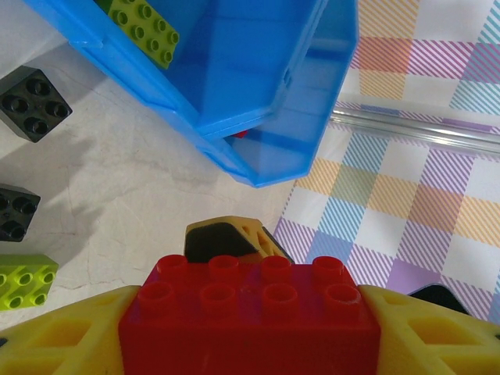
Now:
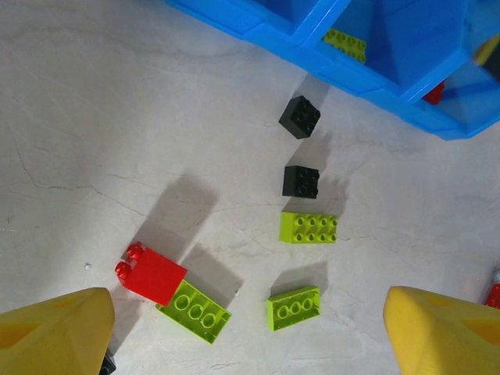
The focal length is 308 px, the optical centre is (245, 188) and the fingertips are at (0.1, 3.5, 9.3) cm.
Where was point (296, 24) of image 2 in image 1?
out of view
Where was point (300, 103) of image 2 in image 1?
[29, 82]
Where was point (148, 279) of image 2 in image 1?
out of view
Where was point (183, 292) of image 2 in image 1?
out of view
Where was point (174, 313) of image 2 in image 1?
out of view
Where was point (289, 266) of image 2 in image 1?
out of view
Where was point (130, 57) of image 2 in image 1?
out of view
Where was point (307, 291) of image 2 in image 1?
out of view
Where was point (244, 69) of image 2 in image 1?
out of view
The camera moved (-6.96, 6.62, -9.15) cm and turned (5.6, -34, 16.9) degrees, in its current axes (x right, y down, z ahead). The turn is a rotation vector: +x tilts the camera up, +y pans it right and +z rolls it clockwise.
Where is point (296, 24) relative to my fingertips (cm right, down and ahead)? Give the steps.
Same point in image 1: out of view, so can't triangulate
Depth by eye ≈ 25.3 cm
Right of the camera = (x − centre x) × depth / focal length = (296 − 245) × 25.3 / 308 = 4.2 cm
Down from the camera = (y − centre y) × depth / focal length = (24 − 188) × 25.3 / 308 = -13.5 cm
Offset = (right, down, depth) − fingertips = (4.2, -13.5, 25.3) − (0.1, 3.5, 9.3) = (4.1, -17.0, 16.0) cm
Would the fingertips close on that exact spot? no
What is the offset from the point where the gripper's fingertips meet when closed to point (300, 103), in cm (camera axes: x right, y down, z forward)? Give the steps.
Same point in image 1: (29, 82)
Lens distortion: small
With the camera's turn undone = (29, 82) rotated by (-5.6, 34, -16.9) degrees = (227, 161)
Parallax in x = 227 − 300 = -73 px
Pixels from centre = 227 − 245 = -18 px
Depth = (focal length × move right − pixels from centre × move ahead) / parallax = (308 × (-6.96) − (-18) × (-9.15)) / (-73) = (-2143.68 − 164.7) / (-73) = -2308.38 / (-73) = 31.6 cm
Right of the camera = (x − centre x) × depth / focal length = (300 − 245) × 31.6 / 308 = 5.6 cm
Down from the camera = (y − centre y) × depth / focal length = (103 − 188) × 31.6 / 308 = -8.7 cm
Offset = (right, down, depth) − fingertips = (5.6, -8.7, 31.6) − (0.1, 3.5, 9.3) = (5.5, -12.2, 22.3) cm
Would the fingertips close on that exact spot? no
